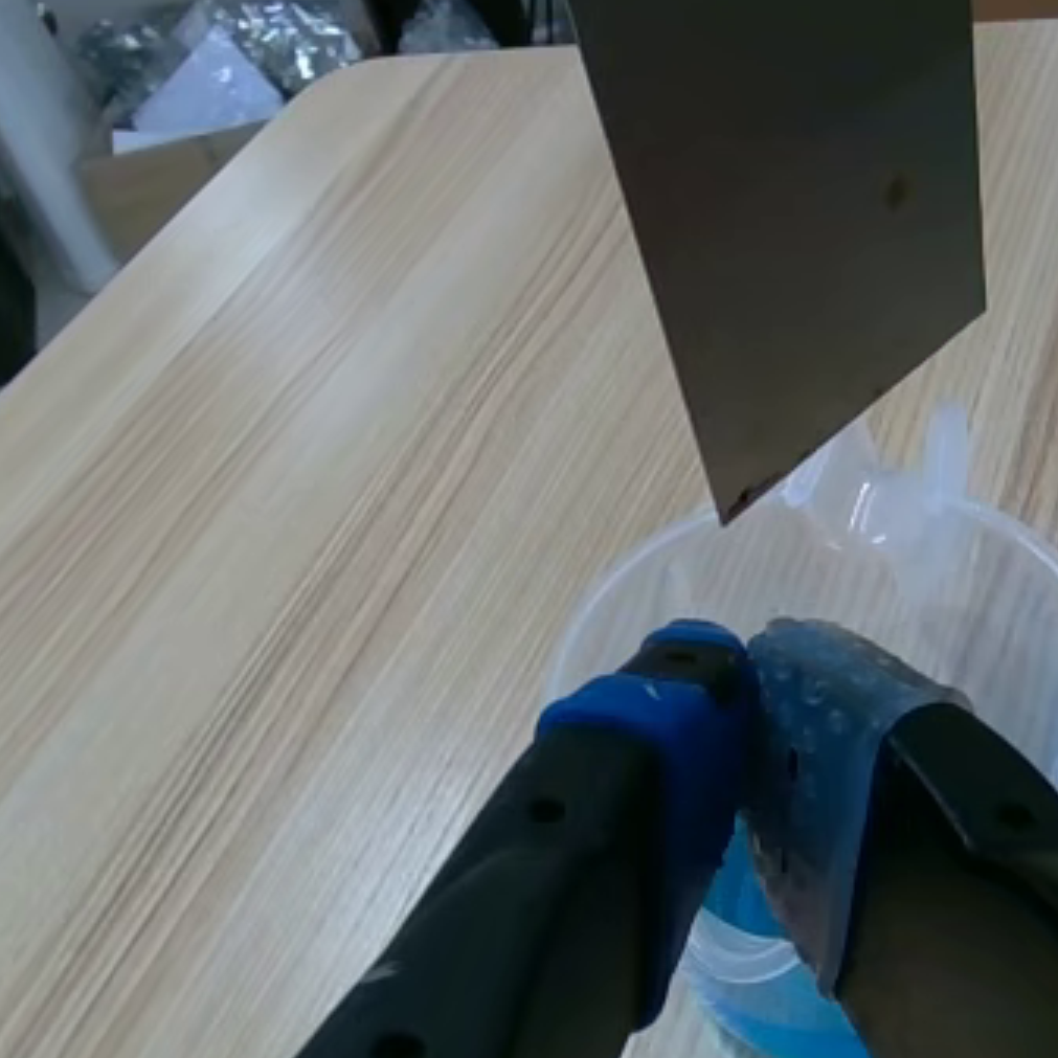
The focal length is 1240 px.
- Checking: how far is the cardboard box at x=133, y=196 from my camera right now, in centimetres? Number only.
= 205.0
